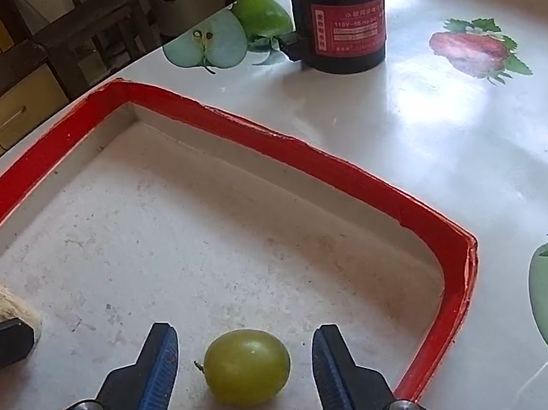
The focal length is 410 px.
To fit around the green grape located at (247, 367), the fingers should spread 0.028 m.
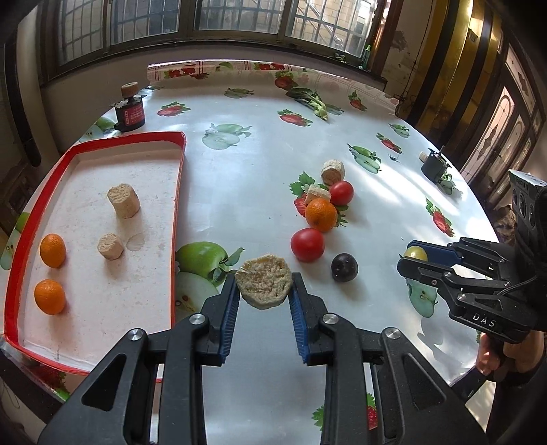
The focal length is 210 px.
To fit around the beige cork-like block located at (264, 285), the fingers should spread 0.028 m.
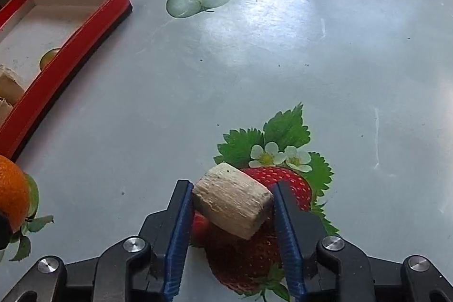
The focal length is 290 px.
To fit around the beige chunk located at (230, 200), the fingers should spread 0.031 m.
